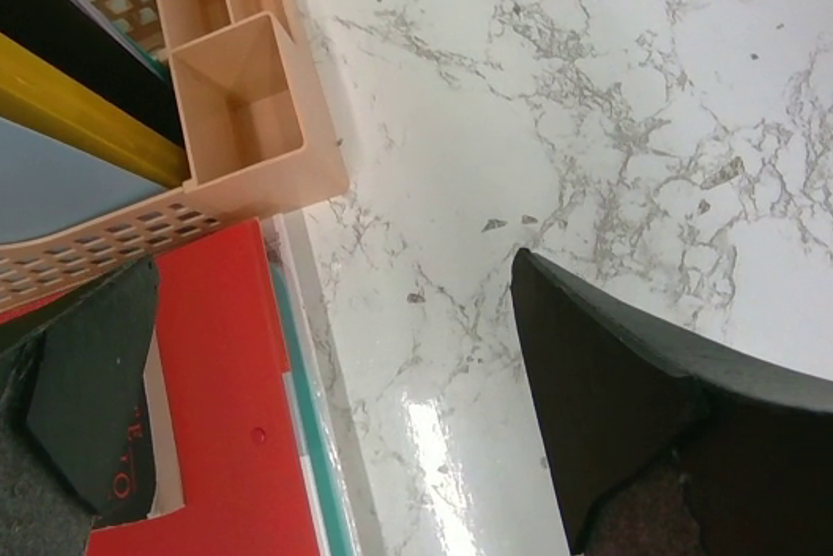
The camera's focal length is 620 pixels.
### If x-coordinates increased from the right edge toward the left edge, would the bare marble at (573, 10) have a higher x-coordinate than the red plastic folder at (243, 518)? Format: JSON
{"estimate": "no"}

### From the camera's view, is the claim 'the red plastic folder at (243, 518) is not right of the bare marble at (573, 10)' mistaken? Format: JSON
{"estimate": "no"}

